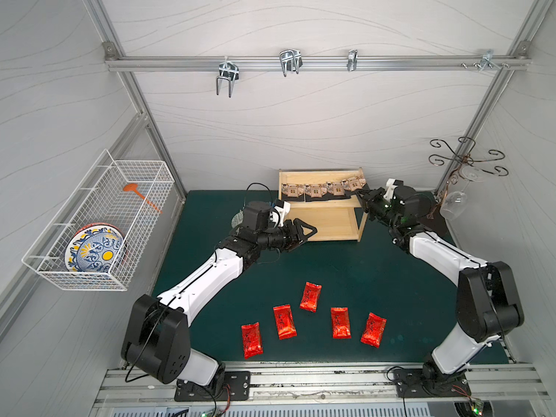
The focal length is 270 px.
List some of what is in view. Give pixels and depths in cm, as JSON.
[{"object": "metal scroll cup stand", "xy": [436, 160], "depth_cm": 87.7}, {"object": "orange plastic spatula", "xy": [130, 186], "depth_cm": 80.2}, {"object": "white wire basket", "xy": [125, 201], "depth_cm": 77.4}, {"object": "clear wine glass", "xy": [454, 199], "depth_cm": 92.2}]
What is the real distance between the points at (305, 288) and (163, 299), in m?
0.54
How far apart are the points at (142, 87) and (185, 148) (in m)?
0.26
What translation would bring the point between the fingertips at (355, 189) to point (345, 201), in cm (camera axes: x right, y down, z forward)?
-3.1, 3.7, 2.5
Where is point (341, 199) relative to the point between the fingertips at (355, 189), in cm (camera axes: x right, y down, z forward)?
-4.4, 3.0, 2.6
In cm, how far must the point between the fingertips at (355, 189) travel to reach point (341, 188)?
6.9
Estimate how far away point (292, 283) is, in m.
0.95
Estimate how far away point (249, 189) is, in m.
0.65
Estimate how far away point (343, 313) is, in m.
0.86
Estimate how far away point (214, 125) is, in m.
1.02
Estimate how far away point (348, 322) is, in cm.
84.2
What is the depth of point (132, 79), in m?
0.86
